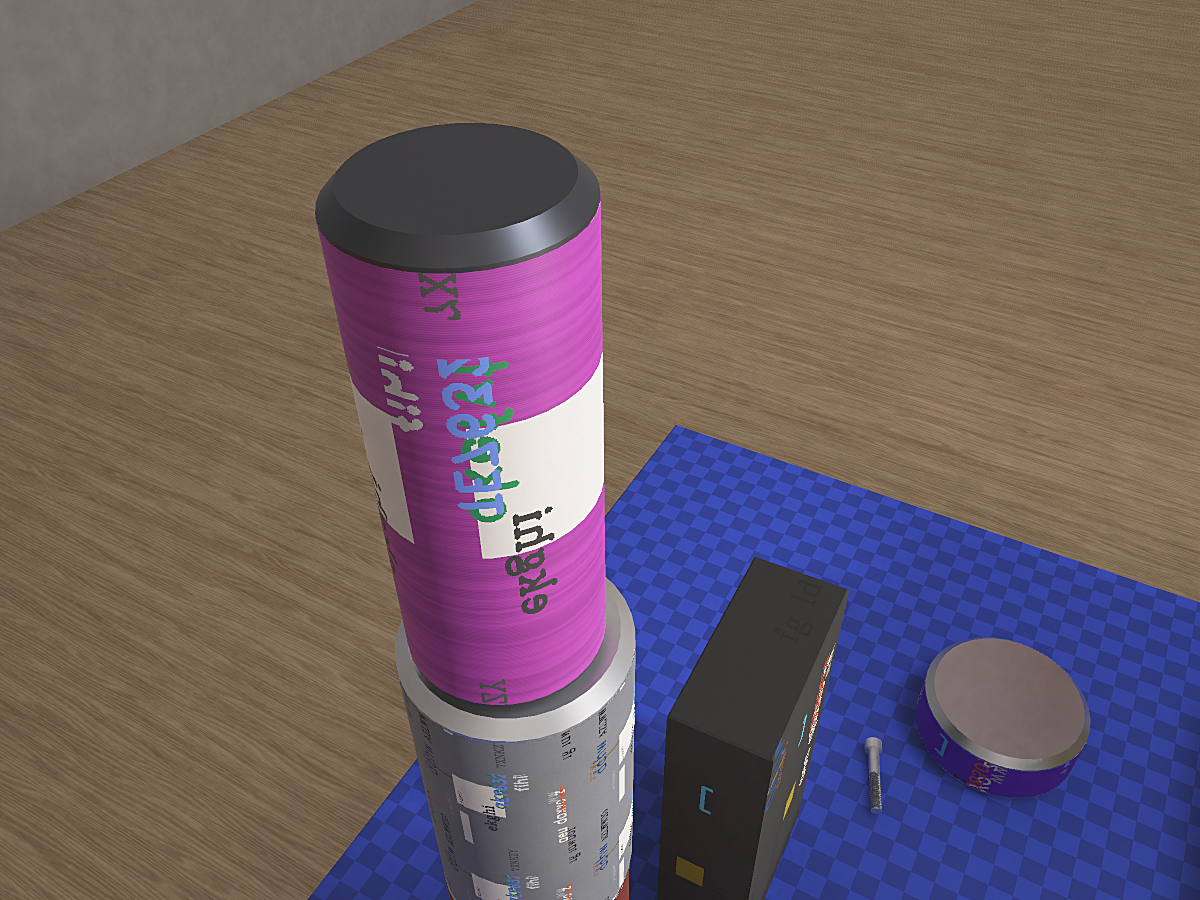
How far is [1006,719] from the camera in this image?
53.9 centimetres

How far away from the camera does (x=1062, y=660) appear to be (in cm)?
60.9

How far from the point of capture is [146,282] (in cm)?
245.9

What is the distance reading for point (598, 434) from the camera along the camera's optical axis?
0.221 metres

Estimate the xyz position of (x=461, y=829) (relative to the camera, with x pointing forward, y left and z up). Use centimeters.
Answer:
(29.6, 4.0, -11.0)

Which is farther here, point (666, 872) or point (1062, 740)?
point (1062, 740)

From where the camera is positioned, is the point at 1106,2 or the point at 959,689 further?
the point at 1106,2

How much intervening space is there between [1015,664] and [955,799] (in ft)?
0.267

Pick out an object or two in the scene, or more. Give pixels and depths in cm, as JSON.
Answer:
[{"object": "box", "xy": [746, 736], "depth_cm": 36.7}, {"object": "can", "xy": [1002, 717], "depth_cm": 54.0}]

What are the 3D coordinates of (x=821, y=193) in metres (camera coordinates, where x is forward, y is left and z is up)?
(2.755, -0.595, 0.689)

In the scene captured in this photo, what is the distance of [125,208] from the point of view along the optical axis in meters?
2.738

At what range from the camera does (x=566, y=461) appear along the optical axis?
0.211 meters

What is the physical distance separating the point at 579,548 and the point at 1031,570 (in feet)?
1.702

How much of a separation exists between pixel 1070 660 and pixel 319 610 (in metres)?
1.319

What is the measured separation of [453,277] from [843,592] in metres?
0.287

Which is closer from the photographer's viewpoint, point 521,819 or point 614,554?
point 521,819

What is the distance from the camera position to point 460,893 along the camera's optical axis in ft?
1.088

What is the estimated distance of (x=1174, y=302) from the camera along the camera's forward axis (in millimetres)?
2343
